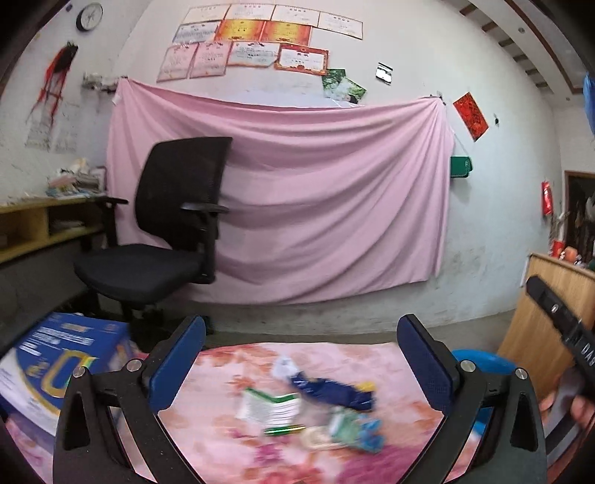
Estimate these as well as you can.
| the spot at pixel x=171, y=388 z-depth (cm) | 6.3 |
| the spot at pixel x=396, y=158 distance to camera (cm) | 104.7 |
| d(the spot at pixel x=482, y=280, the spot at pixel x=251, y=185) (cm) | 180.5 |
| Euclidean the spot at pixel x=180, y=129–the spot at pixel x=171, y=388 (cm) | 112.6 |
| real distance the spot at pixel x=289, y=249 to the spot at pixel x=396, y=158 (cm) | 72.7 |
